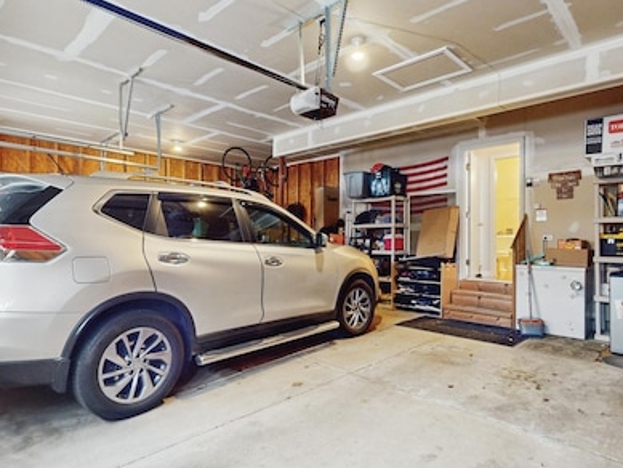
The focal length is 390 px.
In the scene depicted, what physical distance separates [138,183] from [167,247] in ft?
1.68

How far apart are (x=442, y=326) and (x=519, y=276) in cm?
108

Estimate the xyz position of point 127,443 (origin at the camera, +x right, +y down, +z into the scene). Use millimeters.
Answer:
(-998, 1131, 2063)

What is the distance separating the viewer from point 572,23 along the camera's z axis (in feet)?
10.3

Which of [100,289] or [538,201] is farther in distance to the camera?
[538,201]

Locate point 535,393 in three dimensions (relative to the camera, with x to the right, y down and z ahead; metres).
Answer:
(1.59, 1.13, 2.74)

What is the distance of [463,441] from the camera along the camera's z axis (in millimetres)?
2081

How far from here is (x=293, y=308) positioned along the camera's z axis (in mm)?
3389

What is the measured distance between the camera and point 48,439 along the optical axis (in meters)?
2.09

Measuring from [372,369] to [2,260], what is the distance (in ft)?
8.56

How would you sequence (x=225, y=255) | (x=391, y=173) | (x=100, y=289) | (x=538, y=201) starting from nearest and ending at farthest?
(x=100, y=289) < (x=225, y=255) < (x=538, y=201) < (x=391, y=173)

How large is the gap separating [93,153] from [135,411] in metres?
6.14

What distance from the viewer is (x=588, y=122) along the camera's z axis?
4.05 metres

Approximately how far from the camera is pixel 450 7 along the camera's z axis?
2.92 metres

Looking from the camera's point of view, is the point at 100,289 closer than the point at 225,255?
Yes

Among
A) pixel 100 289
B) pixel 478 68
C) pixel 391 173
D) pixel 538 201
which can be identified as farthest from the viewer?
pixel 391 173

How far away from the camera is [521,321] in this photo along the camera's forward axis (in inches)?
175

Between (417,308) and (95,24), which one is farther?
(417,308)

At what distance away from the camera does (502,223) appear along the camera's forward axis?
247 inches

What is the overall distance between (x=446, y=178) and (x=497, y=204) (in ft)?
3.27

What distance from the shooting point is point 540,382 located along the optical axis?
2.96m

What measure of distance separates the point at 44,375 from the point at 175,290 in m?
0.82

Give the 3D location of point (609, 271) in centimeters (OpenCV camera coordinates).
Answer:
(315, 40, 411)
